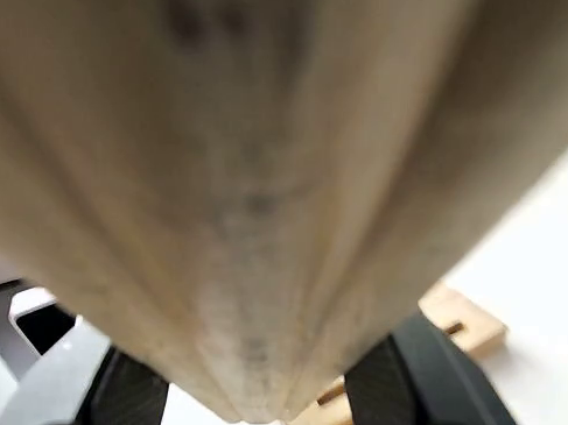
camera range to the spot at (549, 150):
43 millimetres
the spot at (154, 379) distance to camera:
72 millimetres
true distance the spot at (154, 379) to the spot at (272, 298):
40 millimetres
